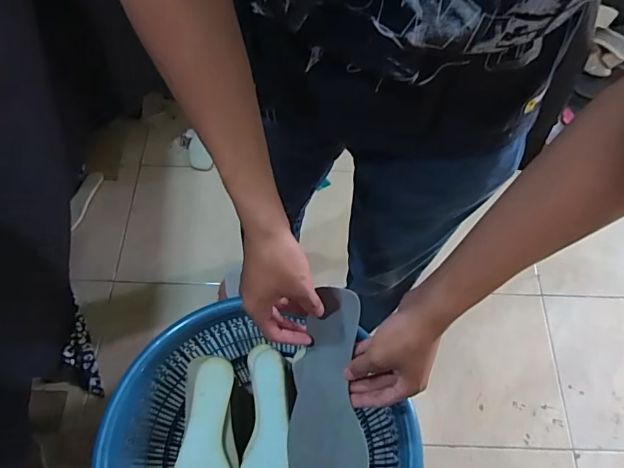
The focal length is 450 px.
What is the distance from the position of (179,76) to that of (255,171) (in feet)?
0.315

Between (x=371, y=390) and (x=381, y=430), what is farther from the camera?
(x=381, y=430)

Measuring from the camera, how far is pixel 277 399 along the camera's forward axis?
620mm

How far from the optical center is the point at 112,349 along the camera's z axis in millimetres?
1176

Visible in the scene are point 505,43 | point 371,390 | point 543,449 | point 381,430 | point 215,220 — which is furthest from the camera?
point 215,220

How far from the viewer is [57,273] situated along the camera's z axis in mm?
1090

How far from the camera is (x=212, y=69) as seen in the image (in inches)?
14.28

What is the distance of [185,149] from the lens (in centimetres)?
148.2

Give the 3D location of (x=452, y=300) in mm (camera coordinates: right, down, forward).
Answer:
(125, 60, 396)

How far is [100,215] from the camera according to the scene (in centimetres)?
137.4

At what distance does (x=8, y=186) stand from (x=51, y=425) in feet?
1.993

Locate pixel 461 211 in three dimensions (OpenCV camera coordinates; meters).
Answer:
(0.185, -0.026, 0.558)

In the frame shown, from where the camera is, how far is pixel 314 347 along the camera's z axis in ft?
1.622

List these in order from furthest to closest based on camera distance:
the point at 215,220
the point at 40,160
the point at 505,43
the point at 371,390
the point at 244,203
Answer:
the point at 215,220
the point at 40,160
the point at 371,390
the point at 244,203
the point at 505,43

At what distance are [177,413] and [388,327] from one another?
15.74 inches

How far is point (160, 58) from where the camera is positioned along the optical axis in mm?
348

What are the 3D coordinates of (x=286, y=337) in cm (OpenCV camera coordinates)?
(-2.8, 11.3, 47.9)

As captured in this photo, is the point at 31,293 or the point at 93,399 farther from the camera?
the point at 93,399

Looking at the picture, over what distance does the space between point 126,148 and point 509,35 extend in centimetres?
140.8

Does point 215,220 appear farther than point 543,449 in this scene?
Yes

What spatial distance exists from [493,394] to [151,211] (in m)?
1.109

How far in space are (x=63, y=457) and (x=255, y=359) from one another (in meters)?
0.741

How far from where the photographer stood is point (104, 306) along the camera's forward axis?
1.239 meters
